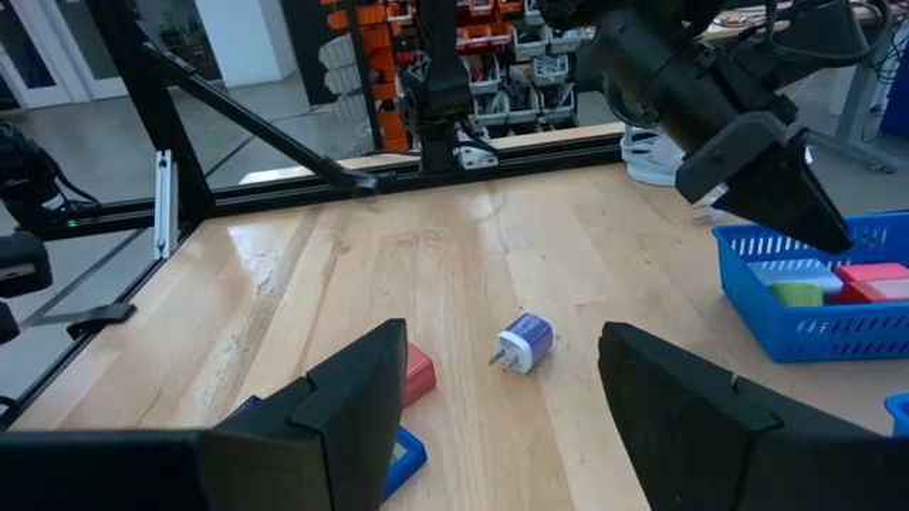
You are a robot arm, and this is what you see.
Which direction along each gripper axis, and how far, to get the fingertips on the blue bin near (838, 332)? 23.7 centimeters right, 9.5 centimeters down, 16.3 centimeters forward.
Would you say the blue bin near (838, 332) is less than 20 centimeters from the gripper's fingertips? No.
